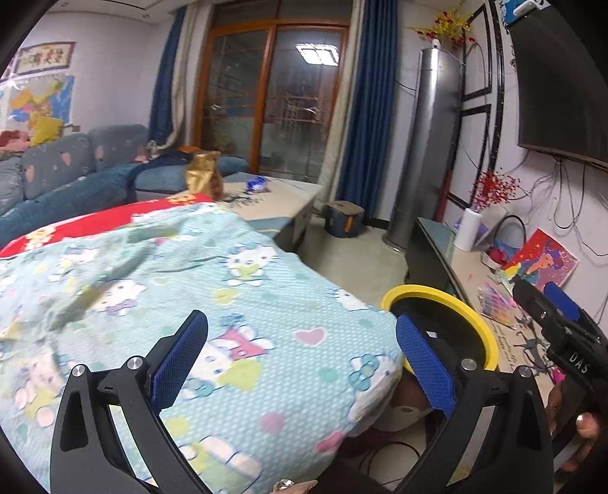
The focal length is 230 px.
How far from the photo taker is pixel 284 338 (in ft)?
0.803

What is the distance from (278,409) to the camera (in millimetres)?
166

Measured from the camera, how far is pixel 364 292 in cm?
129.9

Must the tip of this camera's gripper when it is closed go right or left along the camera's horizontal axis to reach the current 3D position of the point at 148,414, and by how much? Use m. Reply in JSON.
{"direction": "left", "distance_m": 0.043}

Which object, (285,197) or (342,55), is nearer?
(285,197)

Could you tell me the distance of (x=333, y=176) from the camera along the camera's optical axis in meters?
2.017

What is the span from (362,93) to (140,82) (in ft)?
9.775

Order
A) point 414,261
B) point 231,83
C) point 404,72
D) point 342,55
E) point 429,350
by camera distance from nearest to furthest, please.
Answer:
point 429,350
point 414,261
point 404,72
point 342,55
point 231,83

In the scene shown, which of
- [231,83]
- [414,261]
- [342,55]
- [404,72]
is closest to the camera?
[414,261]

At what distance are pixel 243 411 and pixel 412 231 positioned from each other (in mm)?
1398

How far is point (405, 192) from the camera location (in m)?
1.698

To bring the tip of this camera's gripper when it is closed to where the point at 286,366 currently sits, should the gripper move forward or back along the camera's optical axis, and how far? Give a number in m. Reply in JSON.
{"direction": "forward", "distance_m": 0.080}

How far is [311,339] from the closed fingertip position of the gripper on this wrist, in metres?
0.134

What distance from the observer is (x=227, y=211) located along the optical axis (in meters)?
0.539

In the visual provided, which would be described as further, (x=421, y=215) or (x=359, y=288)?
(x=421, y=215)

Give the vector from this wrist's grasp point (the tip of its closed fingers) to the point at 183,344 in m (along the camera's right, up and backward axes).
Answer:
(-0.048, -0.004, 0.049)

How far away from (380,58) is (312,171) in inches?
55.18

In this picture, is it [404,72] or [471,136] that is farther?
[404,72]

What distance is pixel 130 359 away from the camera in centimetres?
6.2

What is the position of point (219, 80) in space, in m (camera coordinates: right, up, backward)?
(-0.969, 1.966, -2.062)

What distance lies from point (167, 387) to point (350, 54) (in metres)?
2.302

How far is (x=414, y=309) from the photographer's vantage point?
46.6cm

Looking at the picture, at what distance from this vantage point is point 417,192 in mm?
1618

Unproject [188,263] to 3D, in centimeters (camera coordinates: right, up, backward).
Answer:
(-18.1, -2.2, -34.1)

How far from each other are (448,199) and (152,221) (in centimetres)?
199.1

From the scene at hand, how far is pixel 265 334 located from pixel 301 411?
0.098m

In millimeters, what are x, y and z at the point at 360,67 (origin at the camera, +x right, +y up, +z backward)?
(502, 1581, -1516)
